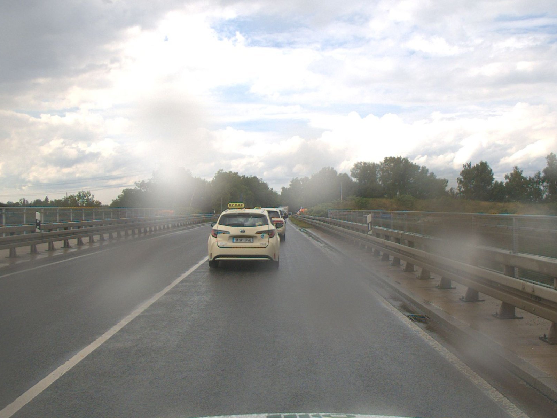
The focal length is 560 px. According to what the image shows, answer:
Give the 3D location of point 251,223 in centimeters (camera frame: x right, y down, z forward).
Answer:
(-73, 36, 1510)

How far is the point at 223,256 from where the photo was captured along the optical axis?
42.7ft

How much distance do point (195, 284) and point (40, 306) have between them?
318cm

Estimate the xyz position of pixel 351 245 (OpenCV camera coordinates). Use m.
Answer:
(2.84, 1.32, 21.73)

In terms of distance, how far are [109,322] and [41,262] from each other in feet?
28.9

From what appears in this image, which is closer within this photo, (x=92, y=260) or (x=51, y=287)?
(x=51, y=287)

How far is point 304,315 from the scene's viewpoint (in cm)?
812

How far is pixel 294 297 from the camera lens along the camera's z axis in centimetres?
955

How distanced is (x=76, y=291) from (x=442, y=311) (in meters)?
6.32

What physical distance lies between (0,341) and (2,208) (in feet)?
55.2

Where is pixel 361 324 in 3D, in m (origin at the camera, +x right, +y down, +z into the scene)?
(1.10, 1.46, 7.46)

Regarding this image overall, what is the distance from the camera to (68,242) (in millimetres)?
19417

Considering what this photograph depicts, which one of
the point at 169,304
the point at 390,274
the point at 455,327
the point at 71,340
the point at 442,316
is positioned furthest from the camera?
the point at 390,274

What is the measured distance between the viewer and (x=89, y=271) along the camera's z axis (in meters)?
13.1

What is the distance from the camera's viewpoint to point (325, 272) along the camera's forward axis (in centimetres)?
1352

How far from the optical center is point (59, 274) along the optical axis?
12.4 metres

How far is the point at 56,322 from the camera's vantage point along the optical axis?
7438 millimetres

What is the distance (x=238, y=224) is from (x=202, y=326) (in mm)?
6024

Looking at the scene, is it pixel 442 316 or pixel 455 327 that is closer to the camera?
pixel 455 327

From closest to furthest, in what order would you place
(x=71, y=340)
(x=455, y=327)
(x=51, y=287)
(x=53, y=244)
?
(x=71, y=340), (x=455, y=327), (x=51, y=287), (x=53, y=244)

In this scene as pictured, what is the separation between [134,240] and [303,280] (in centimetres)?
1512

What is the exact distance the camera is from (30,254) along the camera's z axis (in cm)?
1662

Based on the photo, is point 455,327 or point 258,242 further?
point 258,242
